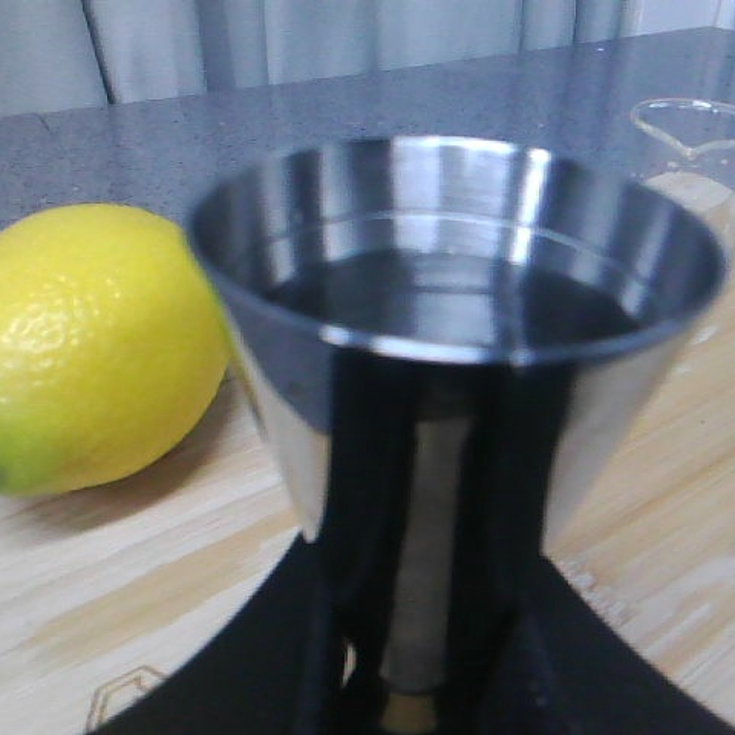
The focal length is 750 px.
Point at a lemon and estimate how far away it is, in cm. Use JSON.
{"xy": [75, 343], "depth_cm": 16.2}
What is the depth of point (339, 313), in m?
0.093
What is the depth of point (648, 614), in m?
0.172
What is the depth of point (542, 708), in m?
0.065
